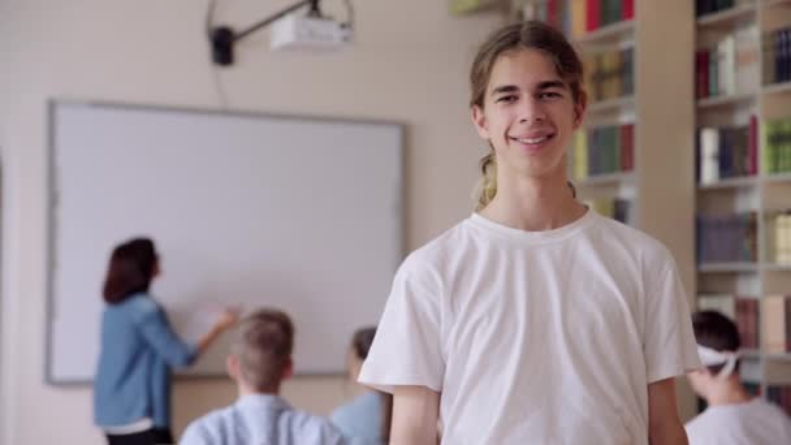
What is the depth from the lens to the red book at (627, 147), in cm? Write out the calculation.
Edges: (626, 124), (626, 171)
Real size parallel to the image plane ≈ 22.2 cm
Apparent size = 171 - 124 = 47 px
Focal length ≈ 1230 px
Depth = focal length · real size / apparent size = 1230 · 22.2 / 47 = 581.0 cm
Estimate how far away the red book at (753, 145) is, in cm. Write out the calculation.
Edges: (752, 115), (752, 175)
Real size parallel to the image plane ≈ 27.1 cm
Apparent size = 175 - 115 = 60 px
Depth = focal length · real size / apparent size = 1230 · 27.1 / 60 = 555.5 cm
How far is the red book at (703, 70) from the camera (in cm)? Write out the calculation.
Edges: (702, 49), (702, 98)
Real size parallel to the image plane ≈ 23.1 cm
Apparent size = 98 - 49 = 49 px
Depth = focal length · real size / apparent size = 1230 · 23.1 / 49 = 579.9 cm
